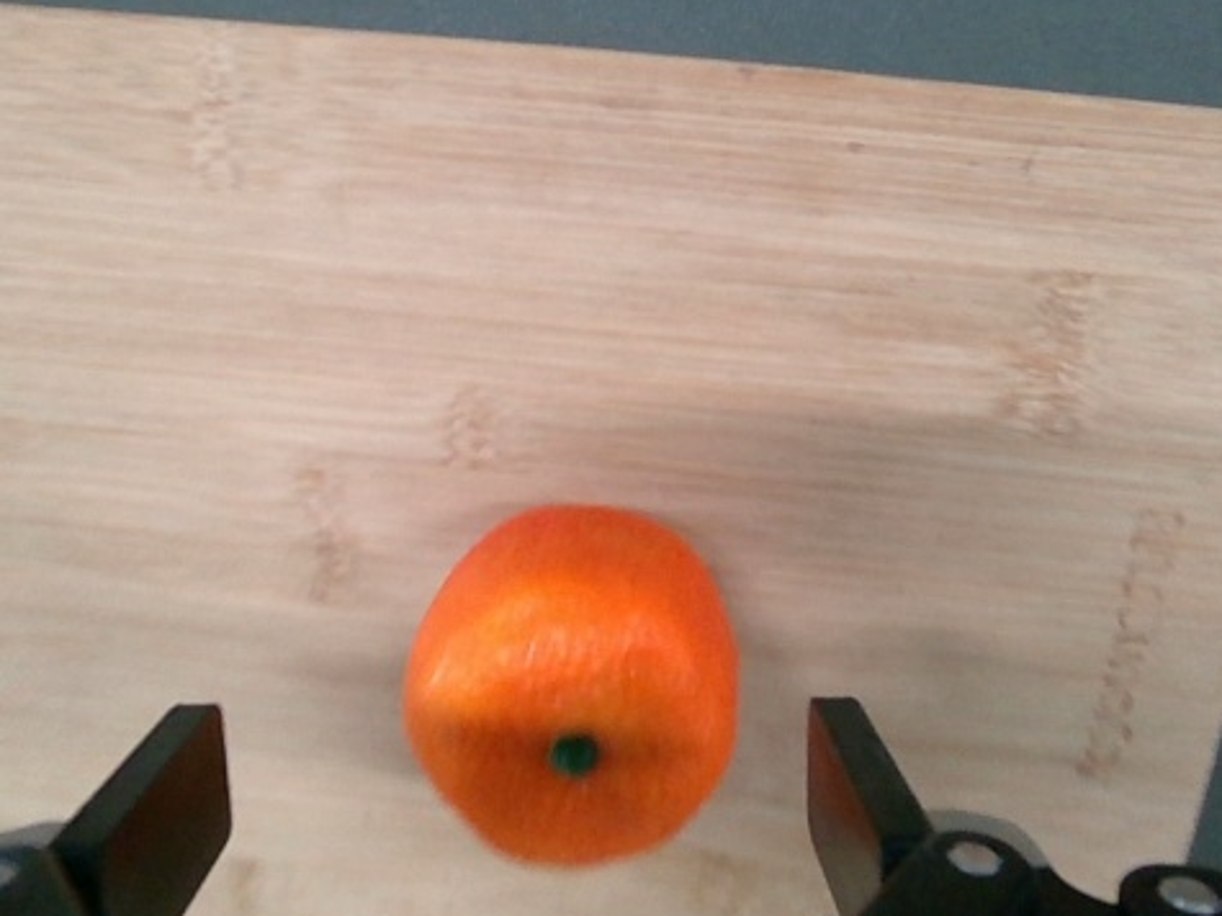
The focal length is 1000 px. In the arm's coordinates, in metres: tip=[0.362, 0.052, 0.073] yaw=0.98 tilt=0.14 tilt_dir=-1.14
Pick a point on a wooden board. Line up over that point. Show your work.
Wooden board: pixel (230, 315)
Going straight down, the gripper lands at: (533, 714)
Offset right in the image ≈ -0.073 m
Offset up in the image ≈ 0.067 m
Image right, in the arm's axes = (cos(yaw), sin(yaw)) = (cos(0.98), sin(0.98)) = (0.557, 0.830)
Image up, in the arm's axes = (-sin(yaw), cos(yaw)) = (-0.830, 0.557)
Move = offset right × image right + offset up × image up = -0.073 × (0.557, 0.830) + 0.067 × (-0.830, 0.557) = (-0.096, -0.023) m
Target = tip + move = (0.362, 0.052) + (-0.096, -0.023) = (0.266, 0.029) m
Distance to move = √((-0.096)² + (-0.023)²) = 0.099 m
Lined up before moving (within 0.02 m)? 0.099 ≥ 0.02, so no
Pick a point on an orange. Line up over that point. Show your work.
Orange: pixel (572, 654)
Going straight down, the gripper lands at: (533, 714)
Offset right in the image ≈ 0.007 m
Offset up in the image ≈ 0.011 m
Image right, in the arm's axes = (cos(yaw), sin(yaw)) = (cos(0.98), sin(0.98)) = (0.557, 0.830)
Image up, in the arm's axes = (-sin(yaw), cos(yaw)) = (-0.830, 0.557)
Move = offset right × image right + offset up × image up = 0.007 × (0.557, 0.830) + 0.011 × (-0.830, 0.557) = (-0.005, 0.012) m
Target = tip + move = (0.362, 0.052) + (-0.005, 0.012) = (0.357, 0.064) m
Distance to move = √((-0.005)² + 0.012²) = 0.013 m
Lined up before moving (within 0.02 m)? 0.013 < 0.02, so yes
